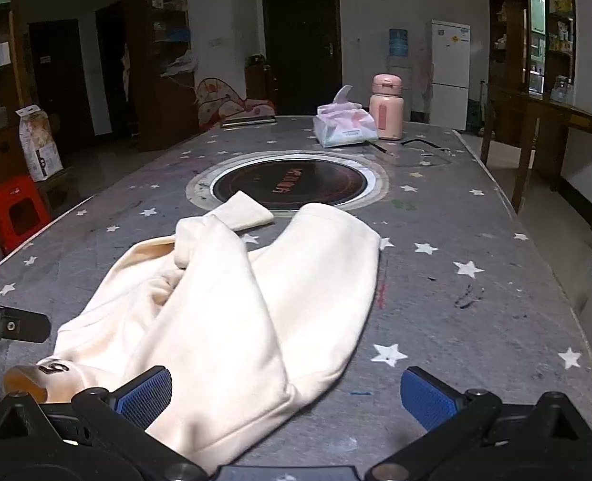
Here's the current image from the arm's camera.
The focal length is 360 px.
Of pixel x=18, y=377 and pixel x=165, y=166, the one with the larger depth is pixel x=165, y=166.
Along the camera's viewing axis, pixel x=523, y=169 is 174.7 centimetres out.
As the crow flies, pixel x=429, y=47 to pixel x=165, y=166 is 441.3 centimetres.
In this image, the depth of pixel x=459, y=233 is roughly 38.0 centimetres.
